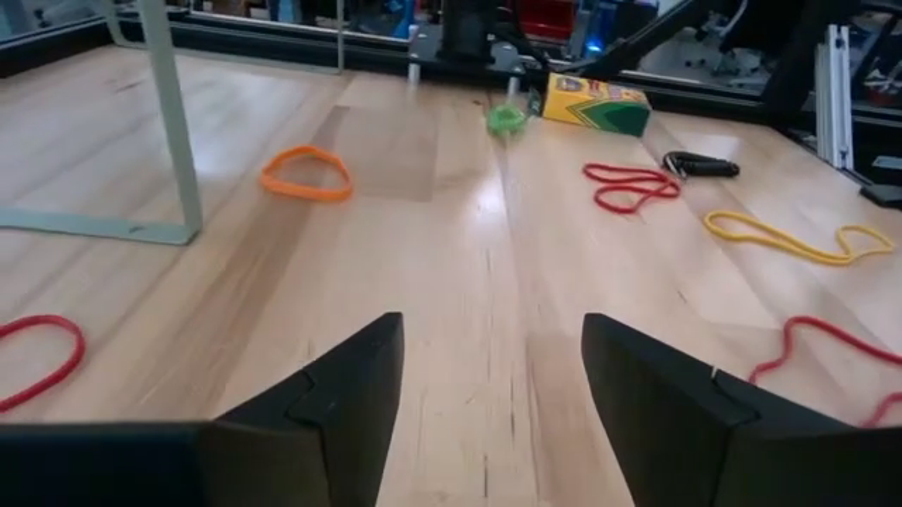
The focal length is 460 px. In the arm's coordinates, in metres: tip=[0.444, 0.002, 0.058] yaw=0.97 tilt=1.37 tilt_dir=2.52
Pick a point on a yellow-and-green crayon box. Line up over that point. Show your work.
Yellow-and-green crayon box: pixel (596, 104)
Spot straight below the gripper: (471, 485)
Error right in the image ≈ 0.123 m
Error up in the image ≈ 0.353 m
Image right, in the arm's axes = (cos(yaw), sin(yaw)) = (cos(0.97), sin(0.97)) = (0.565, 0.825)
Image up, in the arm's axes = (-sin(yaw), cos(yaw)) = (-0.825, 0.565)
Move = error right × image right + error up × image up = 0.123 × (0.565, 0.825) + 0.353 × (-0.825, 0.565) = (-0.222, 0.301) m
Goal = tip + move = (0.444, 0.002) + (-0.222, 0.301) = (0.222, 0.303) m
Distance to move = √((-0.222)² + 0.301²) = 0.374 m
Already lined up (within 0.02 m)? 0.374 ≥ 0.02, so no
